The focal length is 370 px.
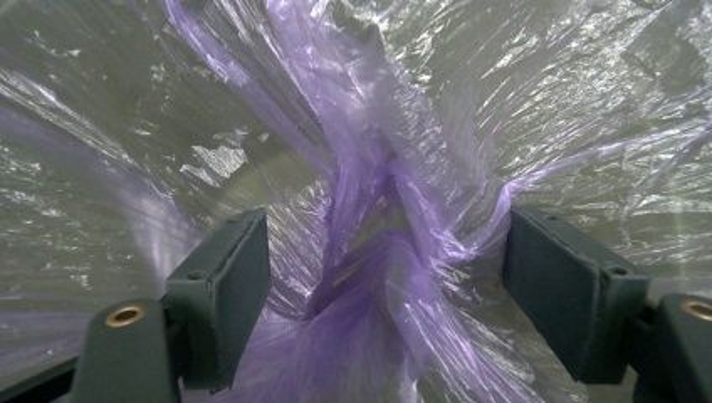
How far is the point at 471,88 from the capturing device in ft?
0.34

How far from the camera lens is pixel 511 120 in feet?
0.34

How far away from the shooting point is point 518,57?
4.31 inches

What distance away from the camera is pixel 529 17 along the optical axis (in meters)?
0.12

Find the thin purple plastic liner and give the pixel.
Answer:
(378, 209)
